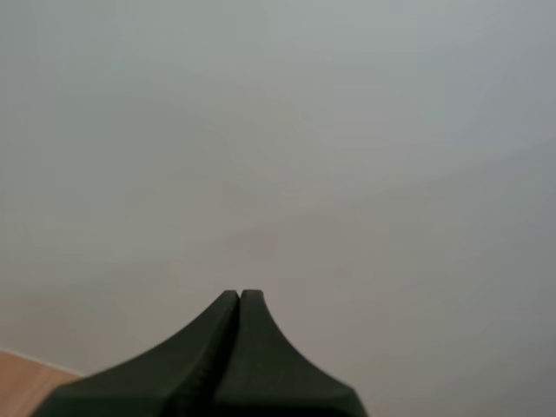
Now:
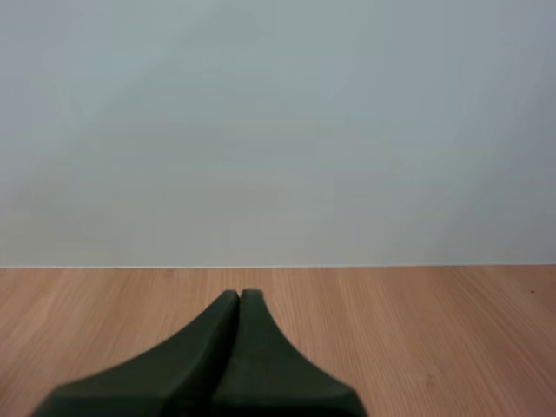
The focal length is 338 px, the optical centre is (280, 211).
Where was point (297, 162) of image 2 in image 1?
hidden
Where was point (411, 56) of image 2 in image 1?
[423, 314]
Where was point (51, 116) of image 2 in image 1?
[81, 256]
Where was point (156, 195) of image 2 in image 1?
[152, 339]
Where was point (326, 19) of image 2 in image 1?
[354, 266]
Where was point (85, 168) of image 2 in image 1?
[95, 300]
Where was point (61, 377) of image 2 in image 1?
out of view
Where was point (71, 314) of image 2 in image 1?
out of view
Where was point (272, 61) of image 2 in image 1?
[294, 281]
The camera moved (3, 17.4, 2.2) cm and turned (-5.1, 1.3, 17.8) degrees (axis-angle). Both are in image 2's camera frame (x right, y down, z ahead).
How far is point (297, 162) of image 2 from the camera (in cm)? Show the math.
Same point in image 1: hidden, so can't triangulate
Depth by eye: about 37.0 cm
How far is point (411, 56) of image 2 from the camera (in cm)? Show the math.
Same point in image 1: (423, 314)
Lens distortion: small
Without the rotation = (423, 314) rotated by (5.1, -1.3, -17.8) degrees = (431, 236)
Disparity in y = 236 - 56 = 180 px
Pixels from centre = 236 - 211 = 25 px
Depth = (focal length * move down - pixels from centre * move ahead) / disparity = (338 * 17.4 - 25 * 2.2) / 180 = (5881.2 - 55) / 180 = 5826.2 / 180 = 32.4 cm
